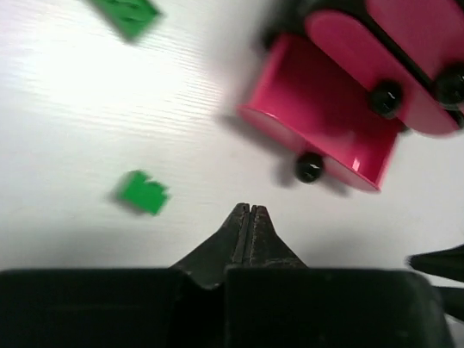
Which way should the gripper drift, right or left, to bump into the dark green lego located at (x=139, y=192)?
left

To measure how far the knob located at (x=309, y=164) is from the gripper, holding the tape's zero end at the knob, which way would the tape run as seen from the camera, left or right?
left

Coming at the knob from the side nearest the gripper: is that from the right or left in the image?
left

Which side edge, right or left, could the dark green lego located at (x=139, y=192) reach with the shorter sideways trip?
left

